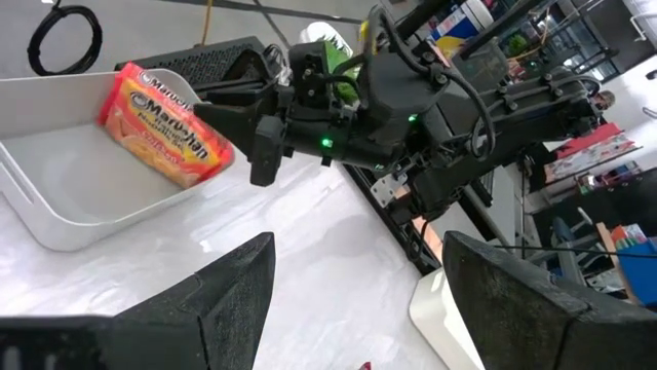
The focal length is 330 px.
Question: From end to end, how long is the orange plastic noodle packet? Answer in a sentence.
Answer: It's 13.9 centimetres long.

Question: distance from the white tray seen at (80, 189) to the orange plastic noodle packet seen at (149, 119)? Tell me briefly.
Answer: Looks like 9.9 centimetres.

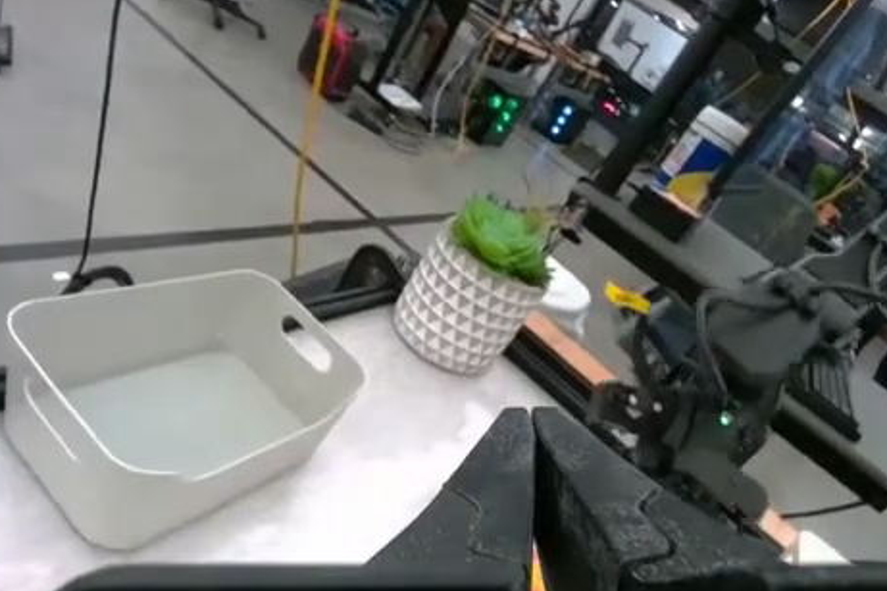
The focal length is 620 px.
Question: From end to end, how long is the potted plant seen at (476, 287)? Answer in a sentence.
Answer: It's 19.2 centimetres long.

Question: distance from the potted plant seen at (476, 287) to the white bin seen at (172, 403)? Tell me briefly.
Answer: Looks like 29.6 centimetres.

